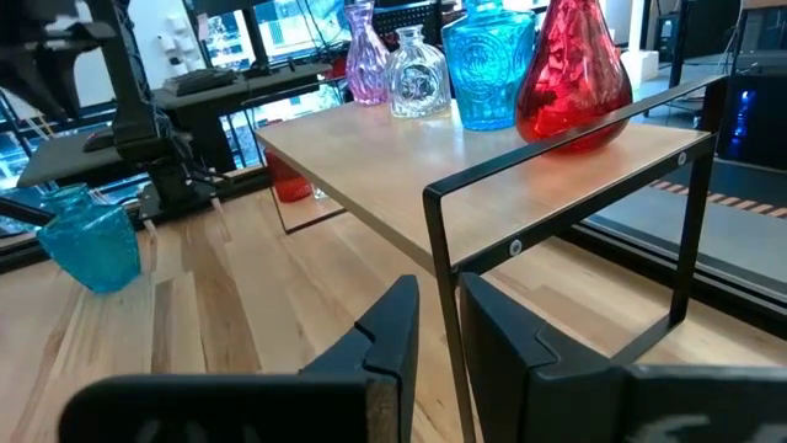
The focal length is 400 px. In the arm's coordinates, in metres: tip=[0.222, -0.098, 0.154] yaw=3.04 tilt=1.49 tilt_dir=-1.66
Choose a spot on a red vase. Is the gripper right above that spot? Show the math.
Red vase: at (578, 85)
Going straight down, the gripper lands: below the picture
Offset right in the picture ≈ 0.095 m
Offset up in the picture ≈ 0.147 m
Picture right, in the arm's axes = (cos(yaw), sin(yaw)) = (cos(3.04), sin(3.04)) = (-0.995, 0.101)
Picture up, in the arm's axes = (-sin(yaw), cos(yaw)) = (-0.101, -0.995)
Move = offset right * picture right + offset up * picture up = 0.095 * (-0.995, 0.101) + 0.147 * (-0.101, -0.995) = (-0.109, -0.137) m
Goal = tip + move = (0.222, -0.098) + (-0.109, -0.137) = (0.113, -0.235) m
Length of the move = sqrt((-0.109)^2 + (-0.137)^2) = 0.175 m
Lined up (within 0.02 m)? 0.175 >= 0.02, so no
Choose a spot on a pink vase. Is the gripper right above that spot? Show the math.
Pink vase: at (367, 55)
Going straight down, the gripper lands: below the picture
Offset right in the picture ≈ -0.045 m
Offset up in the picture ≈ 0.414 m
Picture right, in the arm's axes = (cos(yaw), sin(yaw)) = (cos(3.04), sin(3.04)) = (-0.995, 0.101)
Picture up, in the arm's axes = (-sin(yaw), cos(yaw)) = (-0.101, -0.995)
Move = offset right * picture right + offset up * picture up = -0.045 * (-0.995, 0.101) + 0.414 * (-0.101, -0.995) = (0.003, -0.416) m
Goal = tip + move = (0.222, -0.098) + (0.003, -0.416) = (0.225, -0.514) m
Length of the move = sqrt(0.003^2 + (-0.416)^2) = 0.416 m
Lined up (within 0.02 m)? 0.416 >= 0.02, so no
